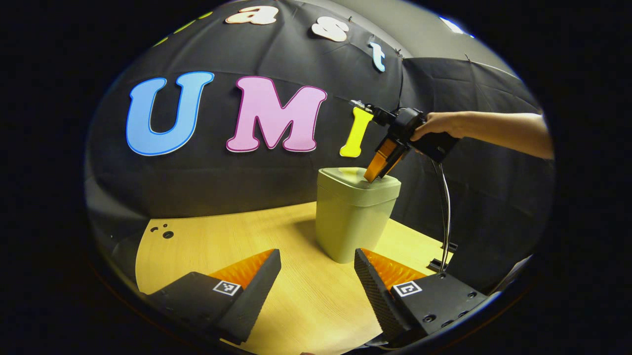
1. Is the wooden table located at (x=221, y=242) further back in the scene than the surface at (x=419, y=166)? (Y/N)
N
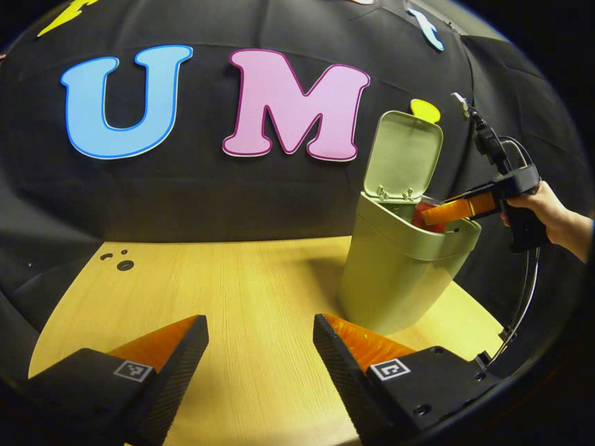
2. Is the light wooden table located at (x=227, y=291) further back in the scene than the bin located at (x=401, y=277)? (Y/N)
Y
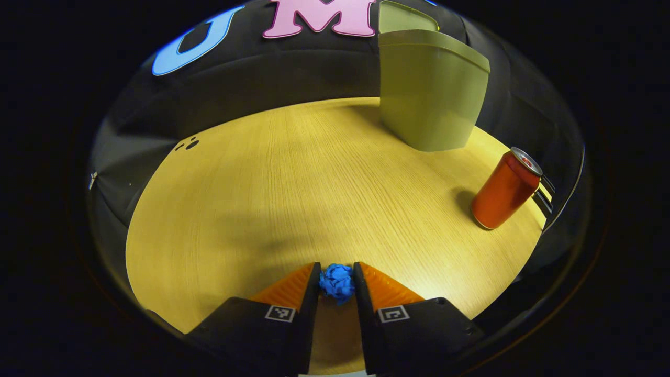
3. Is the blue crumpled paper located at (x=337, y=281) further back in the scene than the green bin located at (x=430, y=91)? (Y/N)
N
